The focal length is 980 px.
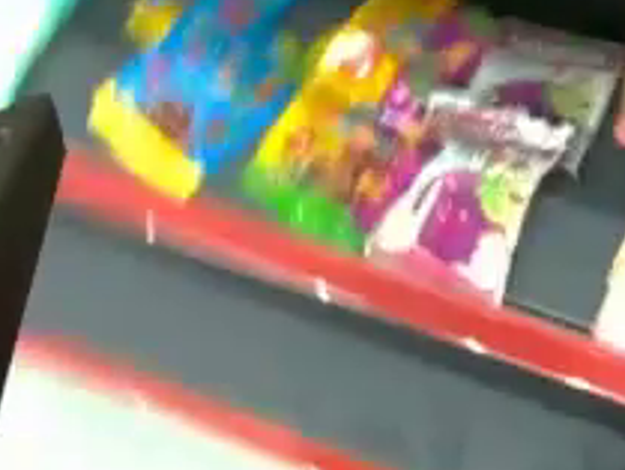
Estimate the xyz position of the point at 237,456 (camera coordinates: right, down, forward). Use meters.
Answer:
(-0.082, 0.251, 1.136)

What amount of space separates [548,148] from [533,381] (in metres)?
0.396

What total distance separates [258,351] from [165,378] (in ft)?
0.350

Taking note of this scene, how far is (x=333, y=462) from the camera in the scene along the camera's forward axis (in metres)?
1.064

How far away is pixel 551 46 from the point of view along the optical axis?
0.776m

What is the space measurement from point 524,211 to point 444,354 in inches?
15.13

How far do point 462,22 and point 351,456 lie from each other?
485mm

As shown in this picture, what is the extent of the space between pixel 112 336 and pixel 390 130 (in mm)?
497

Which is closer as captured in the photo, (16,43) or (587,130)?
(587,130)

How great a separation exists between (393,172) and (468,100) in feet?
0.270

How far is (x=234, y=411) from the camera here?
1.074 meters

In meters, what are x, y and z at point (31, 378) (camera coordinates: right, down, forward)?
(-0.329, 0.169, 1.190)

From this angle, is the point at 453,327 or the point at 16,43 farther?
the point at 16,43

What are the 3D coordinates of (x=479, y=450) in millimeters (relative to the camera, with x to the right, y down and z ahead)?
(175, 223, 1018)

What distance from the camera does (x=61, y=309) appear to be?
44.42 inches

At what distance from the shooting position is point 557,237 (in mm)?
714

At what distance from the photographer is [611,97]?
760 mm

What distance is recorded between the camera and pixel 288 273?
0.775 m

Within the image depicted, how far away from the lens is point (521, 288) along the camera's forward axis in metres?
0.697

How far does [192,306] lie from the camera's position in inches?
43.50
